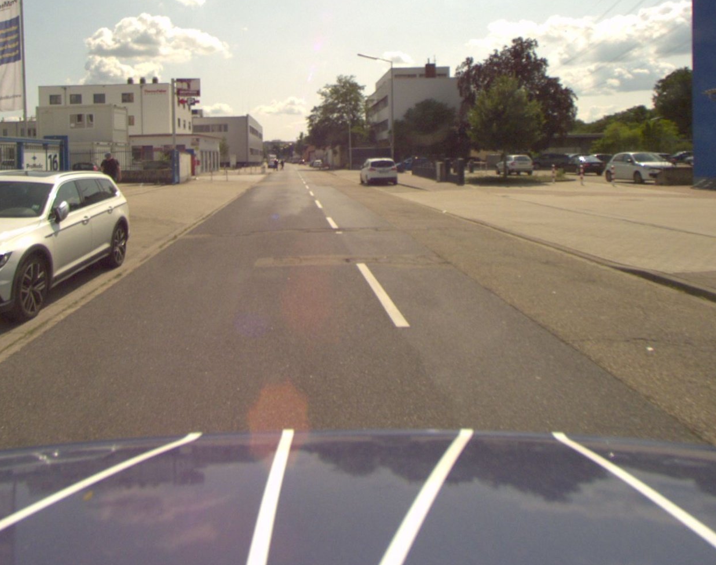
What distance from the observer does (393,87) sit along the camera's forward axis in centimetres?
6904

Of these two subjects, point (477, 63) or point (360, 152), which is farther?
point (360, 152)

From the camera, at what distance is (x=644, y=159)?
2614cm

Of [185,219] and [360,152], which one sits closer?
[185,219]

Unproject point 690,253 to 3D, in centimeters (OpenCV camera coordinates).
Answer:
(492, -53, 877)

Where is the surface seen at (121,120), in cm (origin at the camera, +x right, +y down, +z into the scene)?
(-1714, -1136, 3476)

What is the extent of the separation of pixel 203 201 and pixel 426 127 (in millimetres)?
52019

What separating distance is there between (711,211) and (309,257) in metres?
11.0

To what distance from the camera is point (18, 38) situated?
1253 centimetres

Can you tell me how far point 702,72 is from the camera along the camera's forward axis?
72.2 ft

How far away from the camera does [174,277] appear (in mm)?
7693

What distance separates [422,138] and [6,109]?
195ft

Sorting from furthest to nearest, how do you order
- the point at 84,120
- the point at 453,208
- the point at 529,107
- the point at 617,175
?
the point at 84,120 > the point at 529,107 > the point at 617,175 > the point at 453,208

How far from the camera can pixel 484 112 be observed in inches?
1092

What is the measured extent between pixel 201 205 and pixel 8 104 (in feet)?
24.0

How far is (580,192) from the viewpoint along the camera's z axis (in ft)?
68.2

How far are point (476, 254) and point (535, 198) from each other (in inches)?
423

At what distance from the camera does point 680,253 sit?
29.4 ft

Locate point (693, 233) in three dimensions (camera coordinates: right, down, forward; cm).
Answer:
(610, -102, 1069)

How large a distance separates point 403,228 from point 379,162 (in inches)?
808

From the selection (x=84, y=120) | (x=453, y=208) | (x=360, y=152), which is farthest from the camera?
(x=360, y=152)

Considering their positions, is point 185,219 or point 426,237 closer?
point 426,237

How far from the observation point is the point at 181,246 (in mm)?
10524
